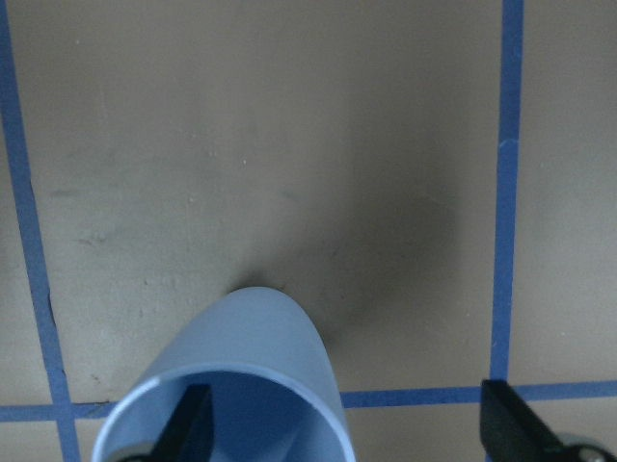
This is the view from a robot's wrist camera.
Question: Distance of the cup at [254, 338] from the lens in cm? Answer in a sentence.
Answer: Relative to the camera, the cup at [254, 338] sits at a depth of 15.9 cm.

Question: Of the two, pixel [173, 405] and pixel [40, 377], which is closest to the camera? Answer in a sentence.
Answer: Comparing how far pixel [173, 405] and pixel [40, 377] are from the camera, the nearer is pixel [173, 405].

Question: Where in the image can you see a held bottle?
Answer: No held bottle in view, so I can't say.

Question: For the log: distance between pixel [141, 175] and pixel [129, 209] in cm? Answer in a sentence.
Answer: A straight line from pixel [141, 175] to pixel [129, 209] would be 1.8 cm long.

